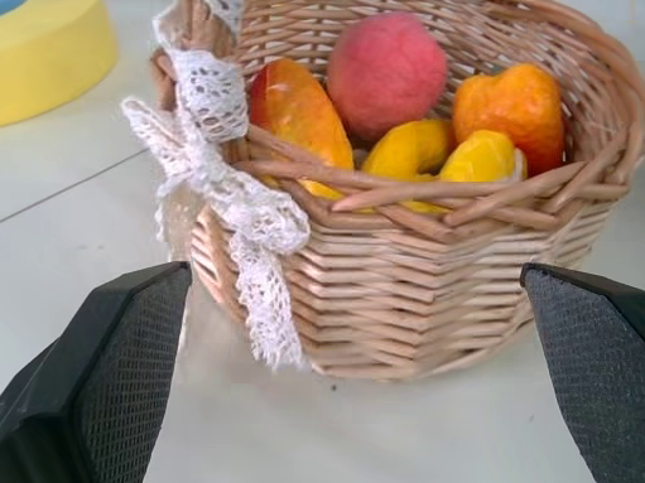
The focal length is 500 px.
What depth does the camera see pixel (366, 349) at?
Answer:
Around 186 millimetres
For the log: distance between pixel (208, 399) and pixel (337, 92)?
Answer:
Around 168 millimetres
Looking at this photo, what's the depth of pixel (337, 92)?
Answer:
Around 267 millimetres
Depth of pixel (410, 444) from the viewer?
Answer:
Around 185 millimetres
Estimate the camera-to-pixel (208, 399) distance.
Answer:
Around 197 millimetres
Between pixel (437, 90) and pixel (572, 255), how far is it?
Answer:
Around 122 millimetres
